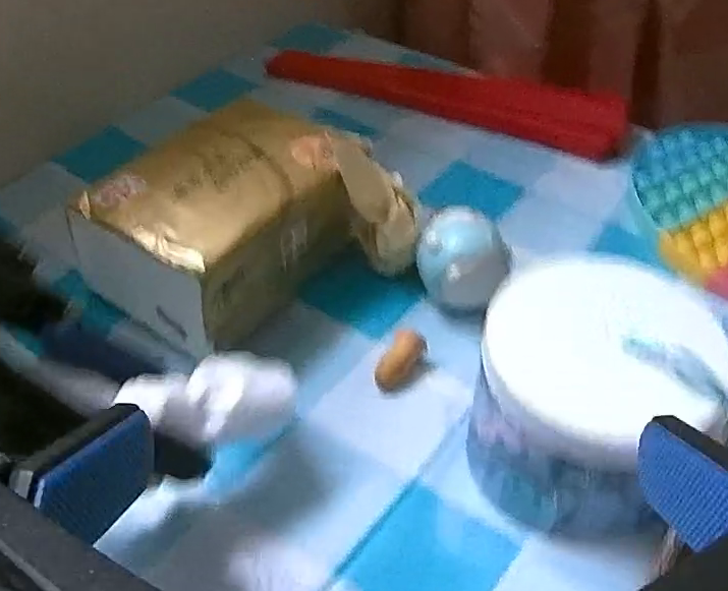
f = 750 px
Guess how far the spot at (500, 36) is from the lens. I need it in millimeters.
637
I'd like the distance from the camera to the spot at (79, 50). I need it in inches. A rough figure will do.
19
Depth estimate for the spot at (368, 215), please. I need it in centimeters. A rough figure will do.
39
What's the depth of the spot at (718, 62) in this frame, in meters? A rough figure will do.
0.98
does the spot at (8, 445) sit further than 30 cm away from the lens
no
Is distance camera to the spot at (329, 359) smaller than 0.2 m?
no
